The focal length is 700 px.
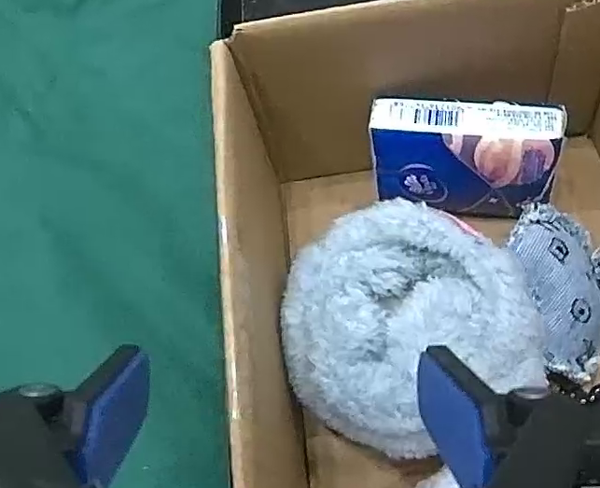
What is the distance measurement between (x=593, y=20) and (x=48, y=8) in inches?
12.85

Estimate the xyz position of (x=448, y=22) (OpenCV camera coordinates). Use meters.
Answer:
(0.052, -0.076, 0.230)

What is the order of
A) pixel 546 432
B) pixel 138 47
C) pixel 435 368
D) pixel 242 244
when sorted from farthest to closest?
pixel 138 47 > pixel 242 244 > pixel 435 368 > pixel 546 432

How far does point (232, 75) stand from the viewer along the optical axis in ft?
0.748

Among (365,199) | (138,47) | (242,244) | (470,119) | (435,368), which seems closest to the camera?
(435,368)

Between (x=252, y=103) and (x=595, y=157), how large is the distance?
5.92 inches

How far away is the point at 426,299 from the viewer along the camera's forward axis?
207 millimetres

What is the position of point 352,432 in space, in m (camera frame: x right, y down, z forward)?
(0.016, 0.058, 0.209)

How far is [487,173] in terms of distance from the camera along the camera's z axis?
25.3 centimetres

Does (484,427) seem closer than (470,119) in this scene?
Yes

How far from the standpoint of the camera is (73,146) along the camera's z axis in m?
0.352

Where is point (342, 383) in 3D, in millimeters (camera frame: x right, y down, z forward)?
(13, 41, 201)

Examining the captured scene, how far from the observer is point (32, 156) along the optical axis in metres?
0.353

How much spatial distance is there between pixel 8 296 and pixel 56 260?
31 mm

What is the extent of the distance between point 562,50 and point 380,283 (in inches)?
4.52

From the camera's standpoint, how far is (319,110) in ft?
0.872

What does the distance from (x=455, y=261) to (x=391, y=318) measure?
27 millimetres

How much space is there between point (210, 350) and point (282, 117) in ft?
0.338

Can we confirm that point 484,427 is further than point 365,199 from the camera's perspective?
No

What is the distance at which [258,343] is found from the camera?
199 mm

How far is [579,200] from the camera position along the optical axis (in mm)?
276

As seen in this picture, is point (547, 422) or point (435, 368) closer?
point (547, 422)

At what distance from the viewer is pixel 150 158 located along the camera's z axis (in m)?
0.340
